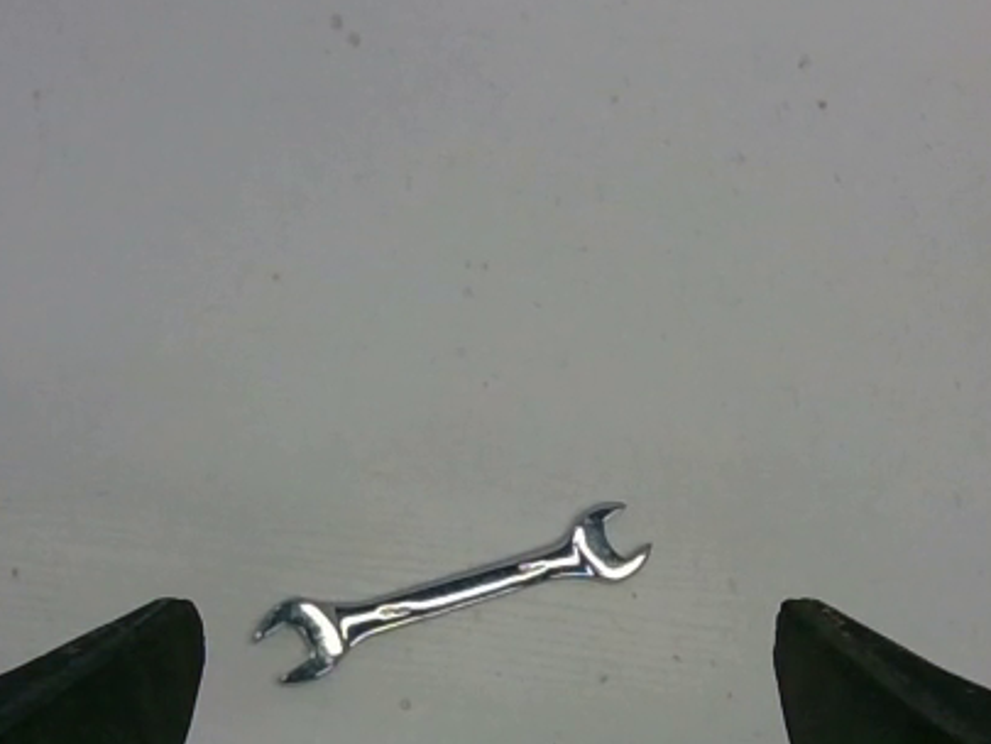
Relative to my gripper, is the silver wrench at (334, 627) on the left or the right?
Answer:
left
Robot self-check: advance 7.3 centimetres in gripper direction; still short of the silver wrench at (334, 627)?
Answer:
Yes.
